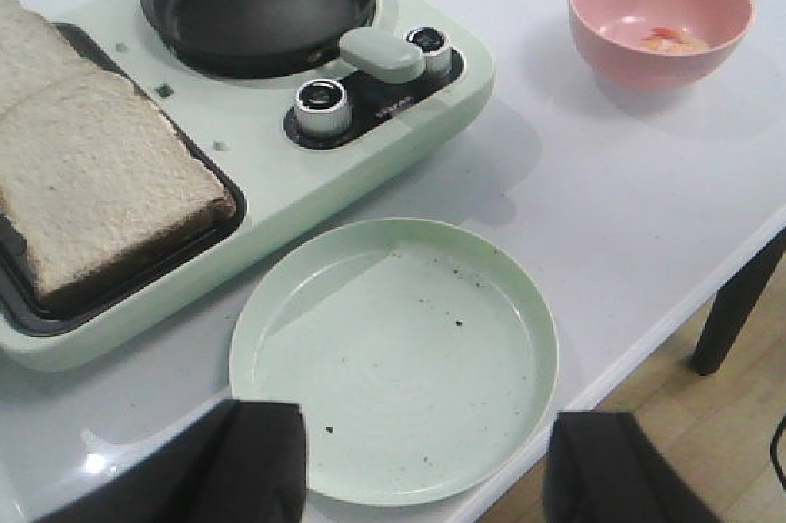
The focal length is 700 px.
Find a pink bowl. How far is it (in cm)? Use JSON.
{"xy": [612, 13], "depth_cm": 56.7}
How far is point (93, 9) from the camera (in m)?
0.508
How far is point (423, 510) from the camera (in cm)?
36.6
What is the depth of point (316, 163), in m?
0.423
